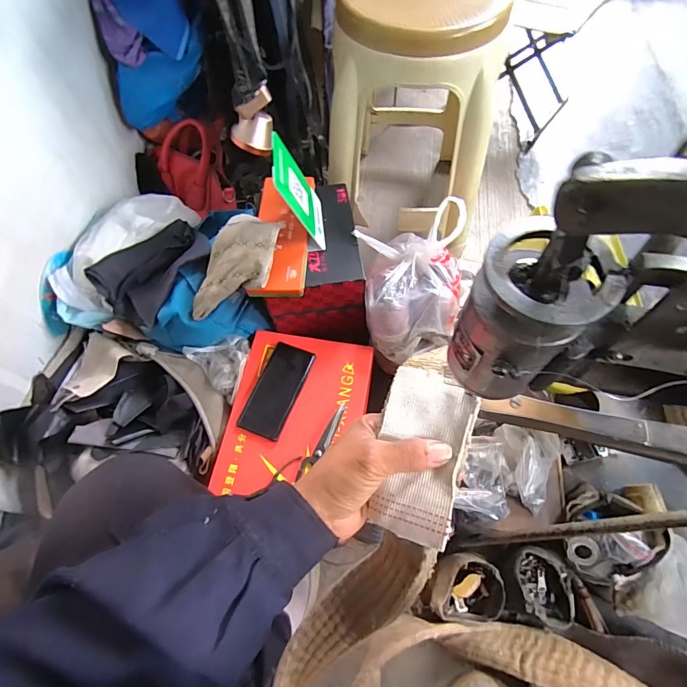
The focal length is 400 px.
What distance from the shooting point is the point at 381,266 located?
709mm

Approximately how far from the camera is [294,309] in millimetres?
683

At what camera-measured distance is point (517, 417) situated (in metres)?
0.331

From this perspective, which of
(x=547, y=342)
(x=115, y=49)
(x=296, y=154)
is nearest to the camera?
(x=547, y=342)

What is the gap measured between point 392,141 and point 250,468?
2.874 feet

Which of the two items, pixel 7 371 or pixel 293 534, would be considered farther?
pixel 7 371

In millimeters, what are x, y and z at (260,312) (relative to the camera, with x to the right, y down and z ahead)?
(-149, -56, 715)

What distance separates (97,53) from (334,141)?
0.439 meters

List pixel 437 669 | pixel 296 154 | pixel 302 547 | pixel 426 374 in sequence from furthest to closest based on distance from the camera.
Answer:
pixel 296 154
pixel 437 669
pixel 426 374
pixel 302 547

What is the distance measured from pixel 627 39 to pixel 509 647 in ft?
4.991

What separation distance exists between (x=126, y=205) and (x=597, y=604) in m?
1.018

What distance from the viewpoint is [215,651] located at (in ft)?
0.795

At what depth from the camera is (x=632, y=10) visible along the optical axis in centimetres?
113.1

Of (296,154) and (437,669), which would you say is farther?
(296,154)

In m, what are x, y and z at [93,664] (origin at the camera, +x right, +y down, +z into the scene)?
(-0.147, 0.188, 0.234)

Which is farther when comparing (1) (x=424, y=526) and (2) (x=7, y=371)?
(2) (x=7, y=371)

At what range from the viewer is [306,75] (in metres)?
0.707

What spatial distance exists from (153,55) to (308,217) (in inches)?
16.08

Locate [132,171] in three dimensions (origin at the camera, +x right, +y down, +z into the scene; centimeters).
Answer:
(-43.5, -35.3, 82.0)

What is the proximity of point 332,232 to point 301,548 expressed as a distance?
0.509 m

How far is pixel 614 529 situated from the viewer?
1.472ft

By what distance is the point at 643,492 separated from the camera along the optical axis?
0.649 meters

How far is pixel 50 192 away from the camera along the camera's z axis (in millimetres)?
657
